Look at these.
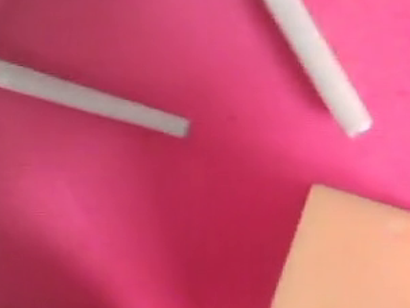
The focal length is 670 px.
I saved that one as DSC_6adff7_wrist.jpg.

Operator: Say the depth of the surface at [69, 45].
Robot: 16.1 cm
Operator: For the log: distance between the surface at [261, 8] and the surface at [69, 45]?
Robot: 4.5 cm
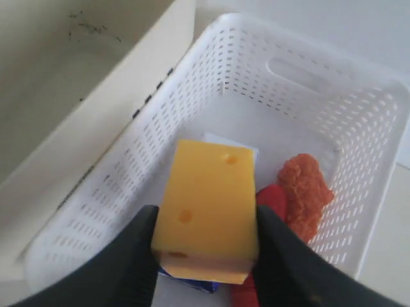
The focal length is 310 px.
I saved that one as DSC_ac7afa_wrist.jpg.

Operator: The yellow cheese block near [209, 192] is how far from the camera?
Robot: 11.1 cm
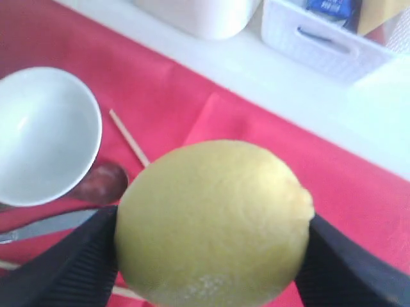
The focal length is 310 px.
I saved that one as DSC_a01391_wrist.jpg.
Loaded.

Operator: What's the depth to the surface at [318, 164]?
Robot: 32.6 cm
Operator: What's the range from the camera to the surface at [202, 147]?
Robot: 10.8 cm
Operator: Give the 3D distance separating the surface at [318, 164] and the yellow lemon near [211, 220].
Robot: 26.3 cm
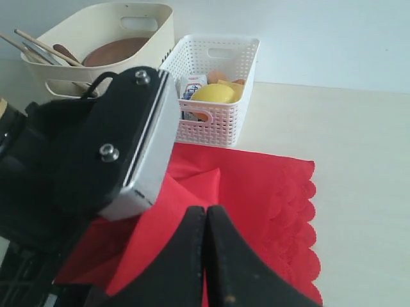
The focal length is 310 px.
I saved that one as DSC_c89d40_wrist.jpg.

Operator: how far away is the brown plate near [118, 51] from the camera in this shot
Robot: 59.2 cm
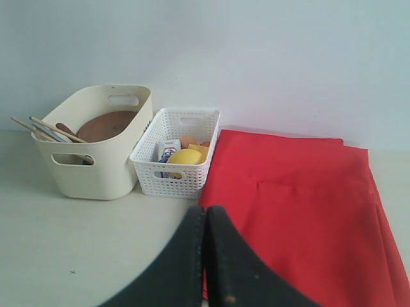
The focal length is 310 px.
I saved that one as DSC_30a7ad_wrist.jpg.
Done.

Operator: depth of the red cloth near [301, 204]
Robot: 55.7 cm
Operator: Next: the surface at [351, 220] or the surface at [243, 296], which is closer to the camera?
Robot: the surface at [243, 296]
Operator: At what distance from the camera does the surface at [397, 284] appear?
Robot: 41.8 cm
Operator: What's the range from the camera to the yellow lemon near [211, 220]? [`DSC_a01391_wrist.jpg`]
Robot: 9.0 cm
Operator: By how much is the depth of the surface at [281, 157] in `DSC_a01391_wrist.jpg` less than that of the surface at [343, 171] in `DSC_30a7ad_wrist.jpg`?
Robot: 28.4 cm
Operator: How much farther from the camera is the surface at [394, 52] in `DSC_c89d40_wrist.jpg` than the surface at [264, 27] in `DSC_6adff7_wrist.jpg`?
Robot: 36.2 cm
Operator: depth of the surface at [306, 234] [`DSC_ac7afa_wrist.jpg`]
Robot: 22.1 cm
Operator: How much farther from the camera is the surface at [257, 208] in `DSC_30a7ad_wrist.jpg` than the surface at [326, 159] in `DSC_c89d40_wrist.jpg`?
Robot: 10.5 cm
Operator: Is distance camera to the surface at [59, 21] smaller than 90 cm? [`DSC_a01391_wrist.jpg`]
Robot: yep
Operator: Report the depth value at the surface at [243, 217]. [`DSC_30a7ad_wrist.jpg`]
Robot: 53.2 cm
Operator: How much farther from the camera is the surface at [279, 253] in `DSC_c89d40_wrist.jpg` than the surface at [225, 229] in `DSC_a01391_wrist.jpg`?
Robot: 24.4 cm
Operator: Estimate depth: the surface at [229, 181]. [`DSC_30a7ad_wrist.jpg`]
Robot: 58.5 cm
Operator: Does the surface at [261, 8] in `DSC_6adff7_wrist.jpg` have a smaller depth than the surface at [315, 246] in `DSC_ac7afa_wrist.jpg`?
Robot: yep
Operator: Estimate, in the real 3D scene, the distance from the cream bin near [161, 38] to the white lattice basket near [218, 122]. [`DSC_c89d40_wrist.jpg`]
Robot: 16.3 cm
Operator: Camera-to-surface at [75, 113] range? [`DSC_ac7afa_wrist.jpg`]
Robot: 13.0 cm
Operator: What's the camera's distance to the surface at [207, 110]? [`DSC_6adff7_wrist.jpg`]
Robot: 15.6 cm
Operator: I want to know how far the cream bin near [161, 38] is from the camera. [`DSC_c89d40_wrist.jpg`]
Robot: 48.7 cm
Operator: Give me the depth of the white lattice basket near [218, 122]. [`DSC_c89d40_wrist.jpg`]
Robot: 44.4 cm
